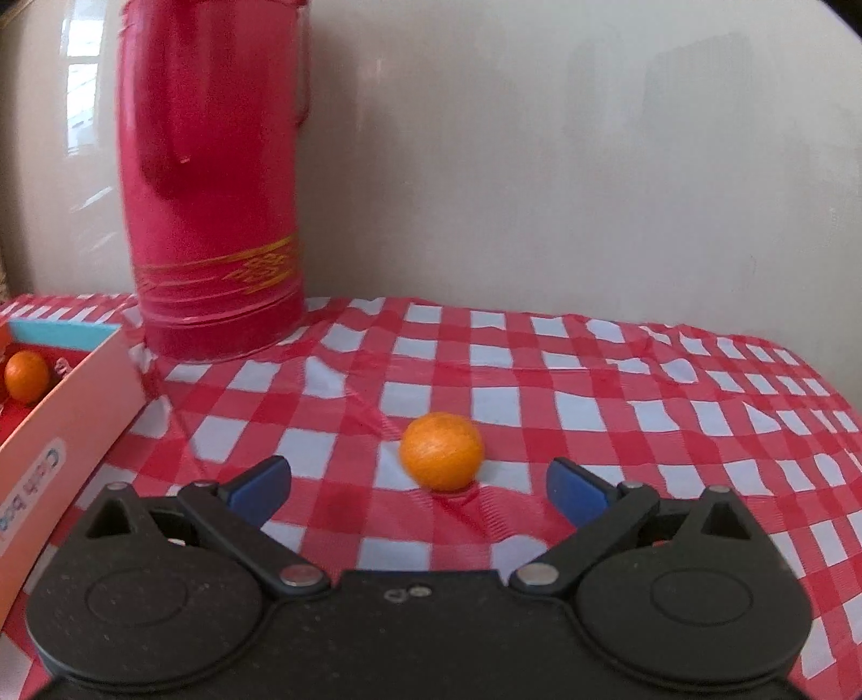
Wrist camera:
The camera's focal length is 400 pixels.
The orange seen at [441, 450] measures 3.7 centimetres across.
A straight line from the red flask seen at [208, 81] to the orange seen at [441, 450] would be 24.8 centimetres long.
